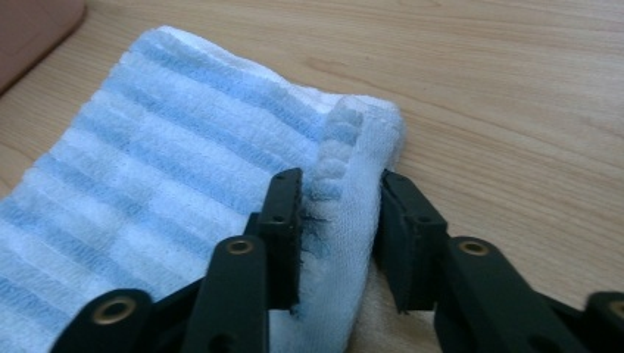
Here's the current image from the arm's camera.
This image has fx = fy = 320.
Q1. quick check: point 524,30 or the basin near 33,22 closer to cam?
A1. Point 524,30.

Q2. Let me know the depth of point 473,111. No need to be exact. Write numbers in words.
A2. One hundred twenty-eight millimetres.

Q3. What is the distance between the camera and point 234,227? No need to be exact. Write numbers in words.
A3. Eighty-six millimetres.

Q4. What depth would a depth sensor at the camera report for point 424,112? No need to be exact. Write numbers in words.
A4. One hundred thirty-one millimetres.

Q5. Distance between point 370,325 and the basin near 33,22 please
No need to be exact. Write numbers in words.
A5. Two hundred twenty-three millimetres.

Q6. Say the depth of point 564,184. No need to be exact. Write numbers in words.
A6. One hundred nine millimetres.

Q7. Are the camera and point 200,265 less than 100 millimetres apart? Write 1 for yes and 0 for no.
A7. 1

